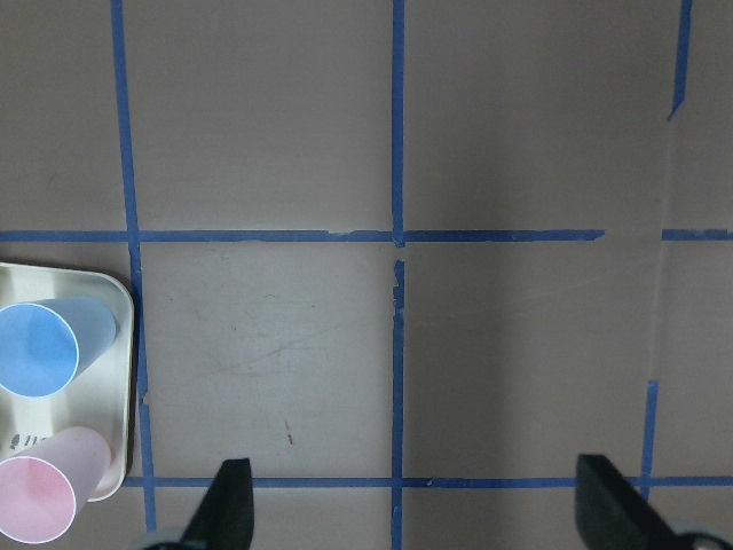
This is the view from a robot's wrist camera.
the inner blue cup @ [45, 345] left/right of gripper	Left.
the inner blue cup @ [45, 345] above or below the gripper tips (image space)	Above.
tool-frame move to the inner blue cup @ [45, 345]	Left 11.7 inches / down 1.4 inches / forward 11.9 inches.
